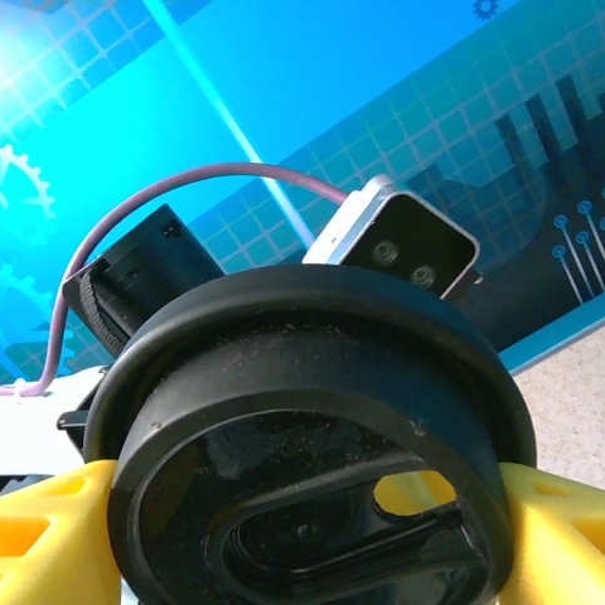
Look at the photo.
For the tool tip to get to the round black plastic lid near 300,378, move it 0.00 metres to the left, 0.03 metres up and 0.01 metres back.
